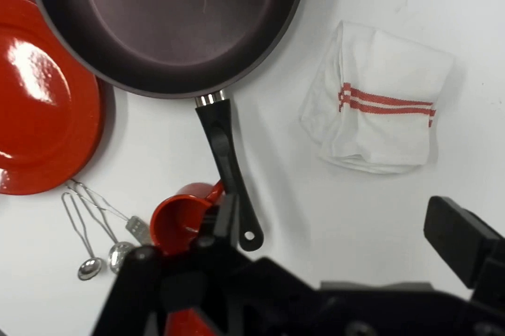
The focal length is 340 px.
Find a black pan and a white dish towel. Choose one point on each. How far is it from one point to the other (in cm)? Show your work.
Black pan: pixel (169, 48), depth ≈ 44.1 cm
White dish towel: pixel (366, 115), depth ≈ 43.4 cm
Offset across the image ≈ 26.6 cm
Depth offset = 44.1 − 43.4 = 0.7 cm
Total distance = √(offset across the image² + depth offset²) = √(26.6² + 0.7²) = 26.6 cm
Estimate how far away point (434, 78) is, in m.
0.404
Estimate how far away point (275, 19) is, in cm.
42.2
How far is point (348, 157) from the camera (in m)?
0.448
